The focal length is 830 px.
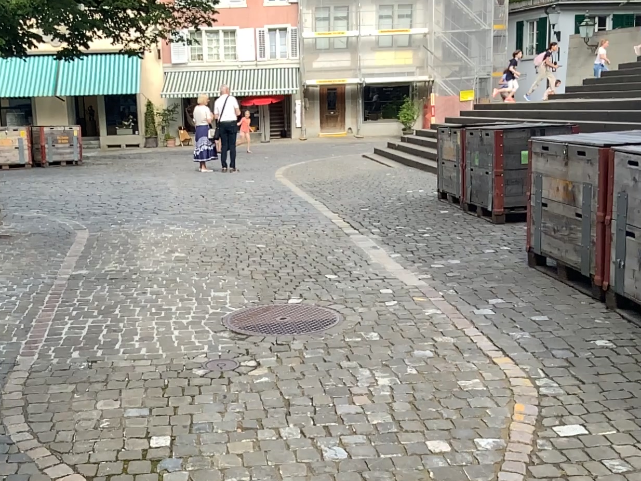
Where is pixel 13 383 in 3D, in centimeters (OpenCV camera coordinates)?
(-148, 69, 387)

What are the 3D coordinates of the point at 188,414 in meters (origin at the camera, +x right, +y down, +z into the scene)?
(-0.57, 0.76, 3.54)

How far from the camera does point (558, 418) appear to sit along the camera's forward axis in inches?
137

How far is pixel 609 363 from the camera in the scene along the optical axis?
162 inches

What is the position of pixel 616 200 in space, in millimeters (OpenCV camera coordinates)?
(1676, -227, 4864)

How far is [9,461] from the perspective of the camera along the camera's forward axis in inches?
120

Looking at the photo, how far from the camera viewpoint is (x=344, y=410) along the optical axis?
11.7 feet

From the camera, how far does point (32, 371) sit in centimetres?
404

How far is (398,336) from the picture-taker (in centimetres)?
461

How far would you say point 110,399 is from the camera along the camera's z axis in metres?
3.71

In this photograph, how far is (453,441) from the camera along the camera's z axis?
3.28 meters

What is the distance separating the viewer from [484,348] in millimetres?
4403
